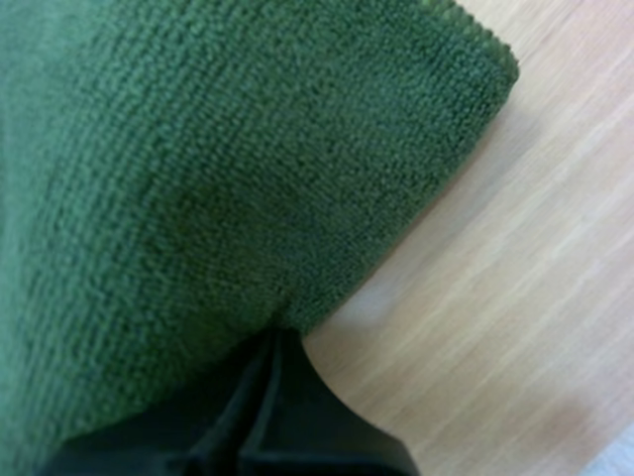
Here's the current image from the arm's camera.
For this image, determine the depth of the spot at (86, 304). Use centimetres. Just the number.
8.6
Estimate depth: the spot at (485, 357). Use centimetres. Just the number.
10.6
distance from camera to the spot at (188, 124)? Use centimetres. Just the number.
8.2
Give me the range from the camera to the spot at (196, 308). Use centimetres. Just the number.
9.4
